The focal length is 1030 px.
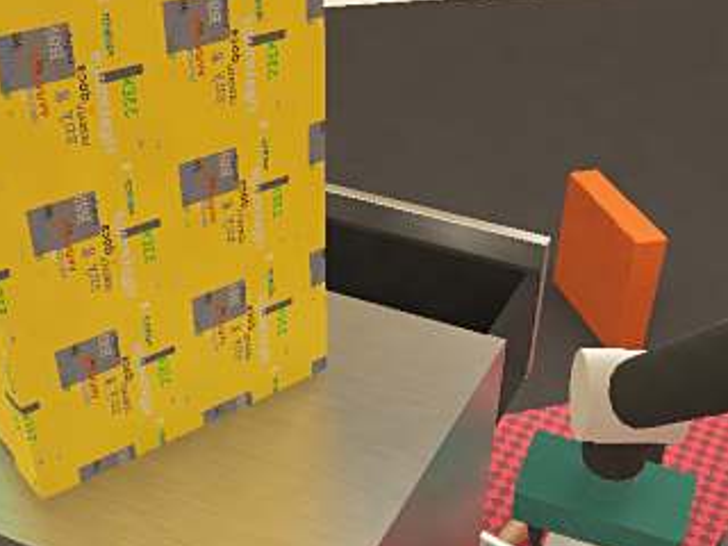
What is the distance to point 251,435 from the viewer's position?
1.921 ft

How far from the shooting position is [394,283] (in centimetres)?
87.7

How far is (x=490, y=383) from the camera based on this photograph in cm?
65.8

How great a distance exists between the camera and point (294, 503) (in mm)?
540

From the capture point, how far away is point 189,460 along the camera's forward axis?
567mm

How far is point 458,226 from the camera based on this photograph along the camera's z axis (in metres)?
0.83

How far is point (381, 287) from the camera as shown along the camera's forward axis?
88.6 cm

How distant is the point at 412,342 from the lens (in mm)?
666

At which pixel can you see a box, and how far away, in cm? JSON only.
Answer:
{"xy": [119, 126], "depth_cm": 47.5}

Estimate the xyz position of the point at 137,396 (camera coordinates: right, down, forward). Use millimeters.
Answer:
(-121, 66, 550)
